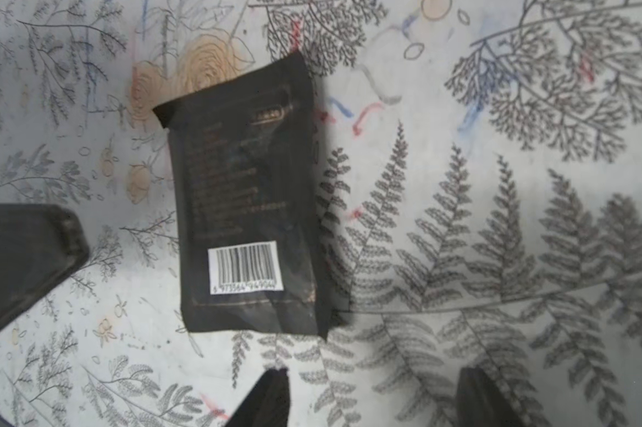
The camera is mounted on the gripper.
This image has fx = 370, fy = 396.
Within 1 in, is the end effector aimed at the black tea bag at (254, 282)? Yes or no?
no

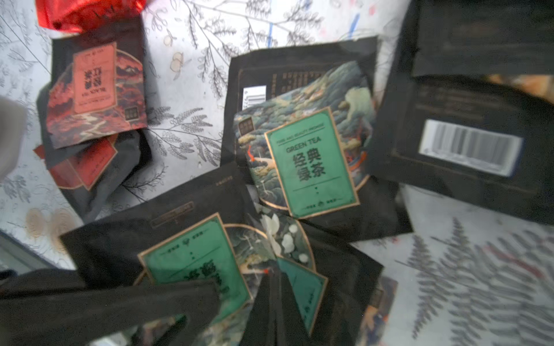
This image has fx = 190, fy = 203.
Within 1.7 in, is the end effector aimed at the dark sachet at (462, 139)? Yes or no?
no

